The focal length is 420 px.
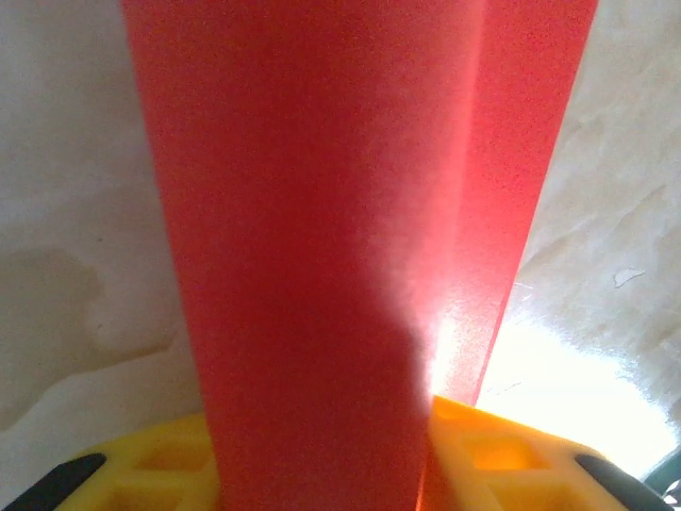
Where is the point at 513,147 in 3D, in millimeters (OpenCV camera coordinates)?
(36, -22, 82)

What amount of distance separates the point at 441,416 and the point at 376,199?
5.1 centimetres

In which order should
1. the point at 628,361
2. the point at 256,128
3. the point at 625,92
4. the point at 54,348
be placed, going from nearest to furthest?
the point at 256,128 < the point at 54,348 < the point at 625,92 < the point at 628,361

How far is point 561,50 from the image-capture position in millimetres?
77

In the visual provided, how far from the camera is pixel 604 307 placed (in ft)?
0.45

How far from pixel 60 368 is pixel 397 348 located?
0.173 ft

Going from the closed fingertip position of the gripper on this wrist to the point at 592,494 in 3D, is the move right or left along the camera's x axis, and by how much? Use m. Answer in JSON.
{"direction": "right", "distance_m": 0.034}

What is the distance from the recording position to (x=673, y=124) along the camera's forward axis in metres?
0.10

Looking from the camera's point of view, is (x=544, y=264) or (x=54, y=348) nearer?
(x=54, y=348)

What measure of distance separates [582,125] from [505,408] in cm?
9.3

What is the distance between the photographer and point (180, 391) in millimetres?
77

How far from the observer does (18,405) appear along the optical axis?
0.212ft

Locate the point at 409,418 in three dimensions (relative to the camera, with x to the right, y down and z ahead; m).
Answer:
(0.011, 0.023, 0.061)

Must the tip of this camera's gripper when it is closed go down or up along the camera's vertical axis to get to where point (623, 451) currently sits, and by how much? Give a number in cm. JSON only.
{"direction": "down", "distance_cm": 7.2}

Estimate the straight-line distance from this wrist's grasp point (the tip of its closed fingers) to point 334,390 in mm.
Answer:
44

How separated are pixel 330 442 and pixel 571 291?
3.83 inches

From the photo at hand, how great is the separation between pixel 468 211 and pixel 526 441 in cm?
4.3

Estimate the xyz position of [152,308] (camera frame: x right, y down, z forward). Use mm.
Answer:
(-29, 8, 67)

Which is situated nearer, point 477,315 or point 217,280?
point 217,280

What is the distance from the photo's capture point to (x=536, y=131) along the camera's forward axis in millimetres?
84

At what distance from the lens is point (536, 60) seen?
0.07 metres

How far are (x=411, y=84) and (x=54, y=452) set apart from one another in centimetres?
8.2

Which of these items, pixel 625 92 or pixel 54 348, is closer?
pixel 54 348

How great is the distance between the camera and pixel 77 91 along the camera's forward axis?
4.9 centimetres

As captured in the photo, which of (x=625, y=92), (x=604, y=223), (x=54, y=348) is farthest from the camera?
(x=604, y=223)

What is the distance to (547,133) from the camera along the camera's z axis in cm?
8.6

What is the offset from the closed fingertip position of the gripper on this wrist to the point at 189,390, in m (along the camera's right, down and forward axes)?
(-0.028, -0.010, -0.016)
